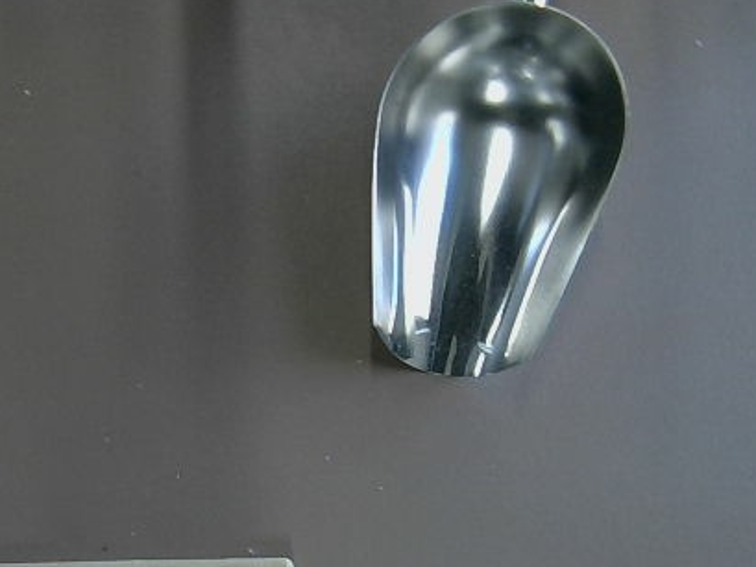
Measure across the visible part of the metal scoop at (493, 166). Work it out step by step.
Physical span ≈ 9.3 cm
Edges: (375, 150), (608, 183)
Apparent span = √((608 - 375)² + (183 - 150)²) = 235 px
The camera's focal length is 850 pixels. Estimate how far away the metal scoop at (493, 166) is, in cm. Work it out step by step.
Depth = focal length · physical span / apparent span = 850 · 9.3 / 235 = 33.6 cm
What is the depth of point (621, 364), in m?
0.368
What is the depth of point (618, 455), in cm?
36.7
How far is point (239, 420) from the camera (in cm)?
38.1
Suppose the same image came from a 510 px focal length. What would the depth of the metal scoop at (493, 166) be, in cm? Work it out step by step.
Depth = focal length · physical span / apparent span = 510 · 9.3 / 235 = 20.2 cm
